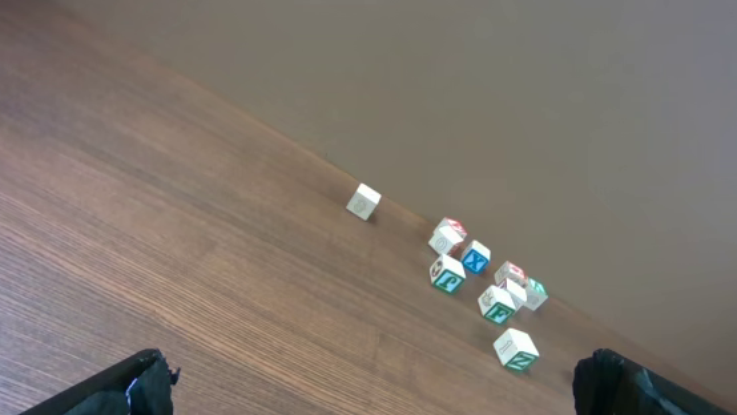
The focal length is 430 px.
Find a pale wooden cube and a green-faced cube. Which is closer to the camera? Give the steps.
Pale wooden cube: at (499, 309), depth ~ 51.7 cm
Green-faced cube: at (516, 350), depth ~ 45.1 cm
Depths: 45.1 < 51.7
Closer: green-faced cube
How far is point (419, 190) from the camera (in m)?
0.646
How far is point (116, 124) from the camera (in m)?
0.424
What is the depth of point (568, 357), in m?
0.560
